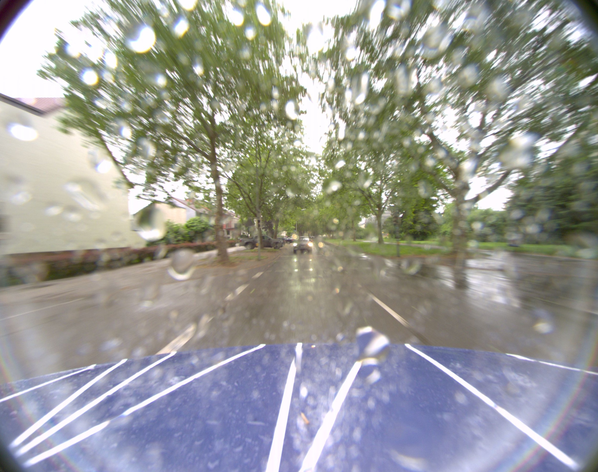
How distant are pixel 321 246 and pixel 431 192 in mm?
17018

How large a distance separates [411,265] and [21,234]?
22.7 metres

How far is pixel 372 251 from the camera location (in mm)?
19915

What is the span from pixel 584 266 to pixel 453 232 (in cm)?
508

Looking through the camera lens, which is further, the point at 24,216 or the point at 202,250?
the point at 202,250

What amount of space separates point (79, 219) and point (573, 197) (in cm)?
4156

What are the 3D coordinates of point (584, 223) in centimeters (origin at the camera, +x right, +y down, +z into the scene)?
(2297, -116, 1698)

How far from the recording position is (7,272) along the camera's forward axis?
27.3 feet

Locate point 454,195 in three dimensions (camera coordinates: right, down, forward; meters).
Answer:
(9.19, -2.56, 12.47)

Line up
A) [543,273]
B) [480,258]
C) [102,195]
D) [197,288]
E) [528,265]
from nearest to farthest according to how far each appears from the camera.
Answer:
[197,288] → [543,273] → [528,265] → [480,258] → [102,195]

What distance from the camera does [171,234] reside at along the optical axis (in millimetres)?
24591

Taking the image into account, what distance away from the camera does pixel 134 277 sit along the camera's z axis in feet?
32.8

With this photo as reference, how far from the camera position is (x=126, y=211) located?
20.7 metres

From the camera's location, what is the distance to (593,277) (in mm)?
7745

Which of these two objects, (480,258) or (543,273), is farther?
(480,258)

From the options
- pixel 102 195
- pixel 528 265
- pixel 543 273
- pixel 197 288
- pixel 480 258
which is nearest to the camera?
pixel 197 288

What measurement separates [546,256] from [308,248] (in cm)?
1636

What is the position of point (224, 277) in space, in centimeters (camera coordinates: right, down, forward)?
(-350, 182, 974)

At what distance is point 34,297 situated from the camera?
23.9ft

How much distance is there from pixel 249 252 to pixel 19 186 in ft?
50.1

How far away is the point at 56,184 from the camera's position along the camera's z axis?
1440 centimetres

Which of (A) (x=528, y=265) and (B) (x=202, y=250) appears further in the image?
(B) (x=202, y=250)

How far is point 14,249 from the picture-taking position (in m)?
12.1
